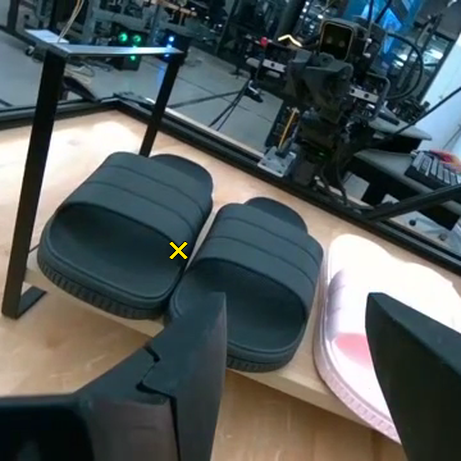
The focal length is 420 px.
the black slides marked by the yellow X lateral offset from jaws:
0.066 m to the left
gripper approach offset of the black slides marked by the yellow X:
0.164 m
